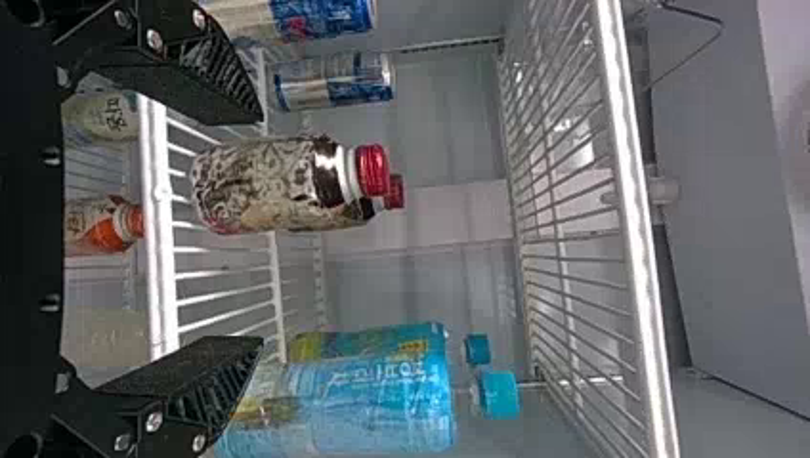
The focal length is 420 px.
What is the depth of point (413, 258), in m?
0.592
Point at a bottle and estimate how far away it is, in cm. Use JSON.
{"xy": [102, 218], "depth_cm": 44.3}
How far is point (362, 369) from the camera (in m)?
0.277
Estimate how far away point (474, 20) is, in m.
0.513
